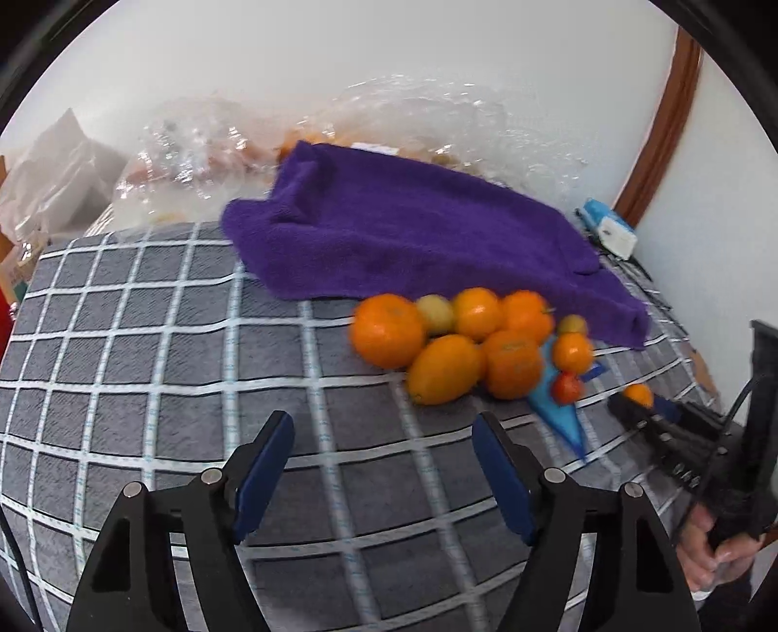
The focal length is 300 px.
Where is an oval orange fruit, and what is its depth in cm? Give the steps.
Position in the image: (387, 332)
Edges: (353, 319), (424, 343)
Apparent span = sqrt((424 - 353)^2 + (343 - 319)^2) = 75 px
Physical span: about 3.8 cm
Distance = focal length * physical span / apparent span = 300 * 3.8 / 75 = 15.2 cm
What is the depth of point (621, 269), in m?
0.386
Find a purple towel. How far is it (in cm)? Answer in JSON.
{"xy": [349, 222], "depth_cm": 23.8}
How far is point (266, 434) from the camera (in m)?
0.087
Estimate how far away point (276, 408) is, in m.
0.129
